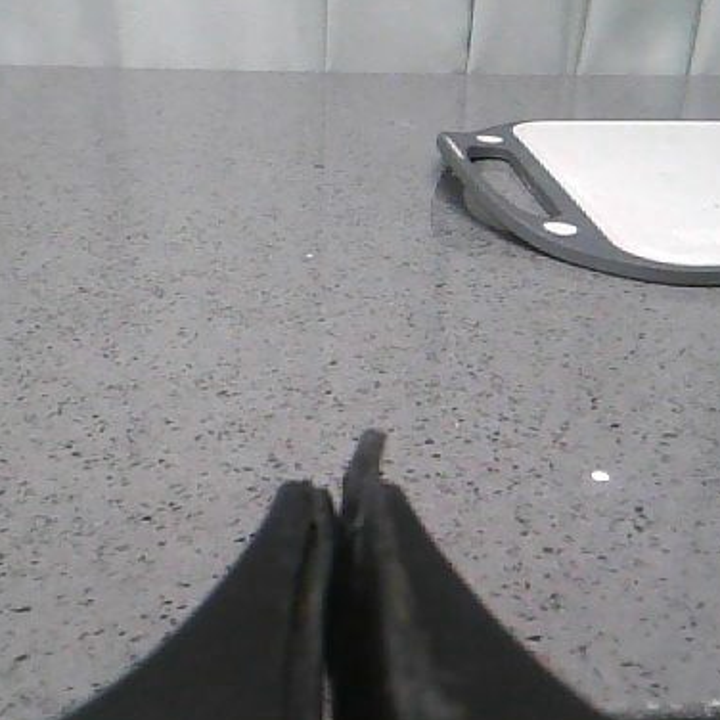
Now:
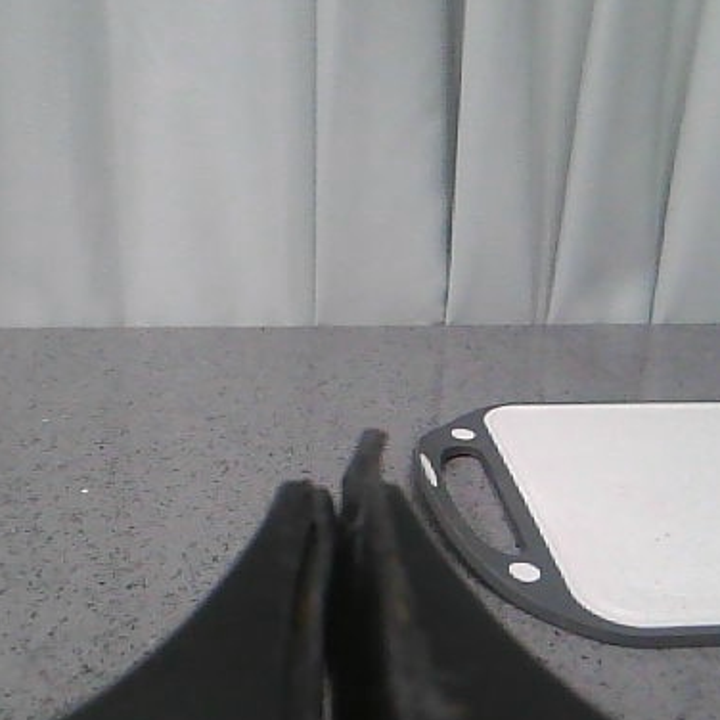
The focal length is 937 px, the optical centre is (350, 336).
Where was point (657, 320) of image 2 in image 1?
[696, 71]
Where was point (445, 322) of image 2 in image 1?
[466, 71]
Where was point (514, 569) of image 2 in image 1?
[549, 226]
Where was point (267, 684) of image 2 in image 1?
on the gripper
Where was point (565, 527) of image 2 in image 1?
[604, 201]
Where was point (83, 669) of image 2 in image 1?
[78, 291]
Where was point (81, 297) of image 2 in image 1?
[74, 36]
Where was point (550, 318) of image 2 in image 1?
[580, 68]
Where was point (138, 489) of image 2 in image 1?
[138, 175]
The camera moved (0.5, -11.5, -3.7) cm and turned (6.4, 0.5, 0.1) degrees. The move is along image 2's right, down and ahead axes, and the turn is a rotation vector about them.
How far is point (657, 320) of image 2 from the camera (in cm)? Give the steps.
Same point in image 1: (696, 71)
Lens distortion: small
Without the rotation = (696, 71) rotated by (-6.4, -0.5, -0.1) degrees = (678, 181)
Shift in y = 181 - 320 = -139 px
Pixels from centre = 181 - 336 = -155 px
Depth = (focal length * move down - pixels from centre * move ahead) / shift = (937 * (-11.5) - (-155) * (-3.7)) / (-139) = (-10775.5 - 573.5) / (-139) = -11349 / (-139) = 81.6 cm
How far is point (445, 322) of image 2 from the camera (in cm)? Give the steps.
Same point in image 1: (466, 71)
Lens distortion: small
Without the rotation = (466, 71) rotated by (-6.4, -0.5, -0.1) degrees = (455, 181)
Shift in y = 181 - 322 = -141 px
Pixels from centre = 181 - 336 = -155 px
Depth = (focal length * move down - pixels from centre * move ahead) / shift = (937 * (-11.5) - (-155) * (-3.7)) / (-141) = (-10775.5 - 573.5) / (-141) = -11349 / (-141) = 80.5 cm
